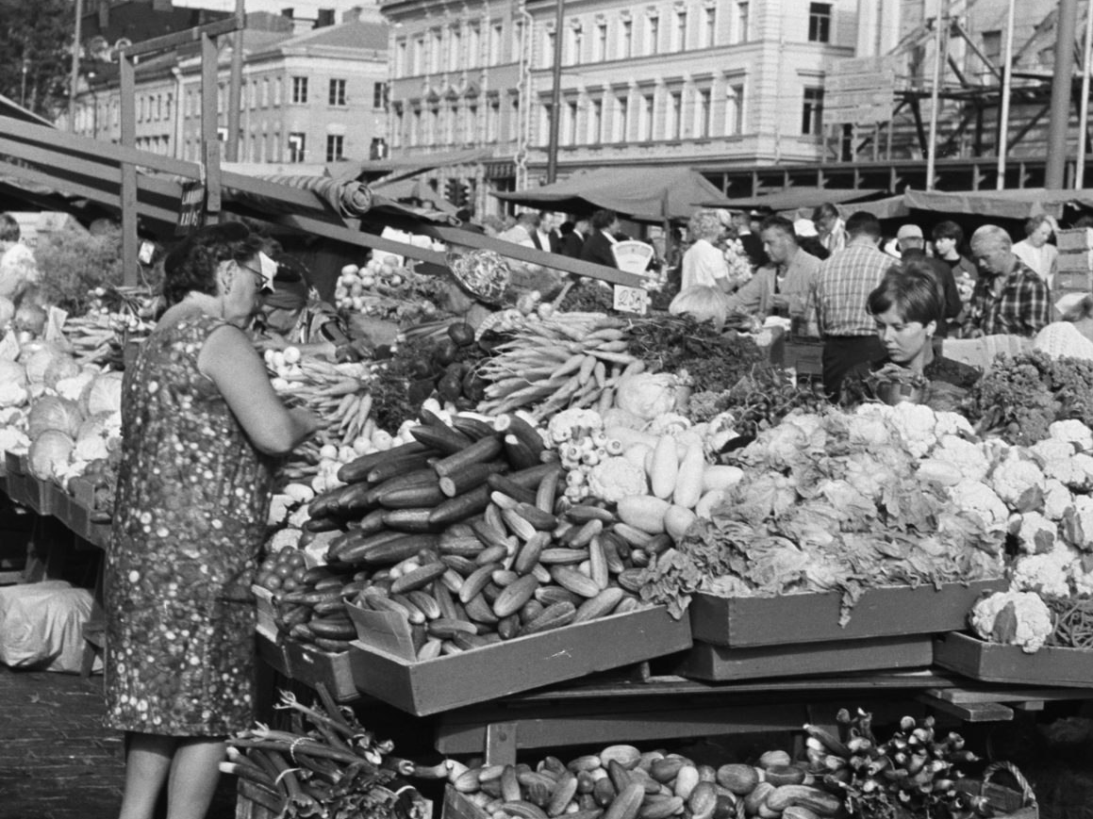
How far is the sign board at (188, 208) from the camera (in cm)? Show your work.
Endpoints: (195, 180), (188, 233)
Real span ≈ 25.4 cm
Apparent span = √((195 − 188)² + (233 − 180)²) = 53 px
Focal length ≈ 1880 px
Depth = focal length × real span / apparent span = 1880 × 25.4 / 53 = 901.0 cm
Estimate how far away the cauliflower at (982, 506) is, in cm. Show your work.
Endpoints: (949, 489), (1006, 527)
Real span ≈ 19.0 cm
Apparent span = √((1006 − 949)² + (527 − 489)²) = 69 px
Depth = focal length × real span / apparent span = 1880 × 19.0 / 69 = 517.7 cm
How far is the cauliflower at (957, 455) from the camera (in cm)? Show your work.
Endpoints: (940, 440), (988, 471)
Real span ≈ 16.6 cm
Apparent span = √((988 − 940)² + (471 − 440)²) = 57 px
Depth = focal length × real span / apparent span = 1880 × 16.6 / 57 = 547.5 cm
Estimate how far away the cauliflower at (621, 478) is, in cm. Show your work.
Endpoints: (587, 478), (647, 479)
Real span ≈ 15.9 cm
Apparent span = √((647 − 587)² + (479 − 478)²) = 60 px
Depth = focal length × real span / apparent span = 1880 × 15.9 / 60 = 498.2 cm
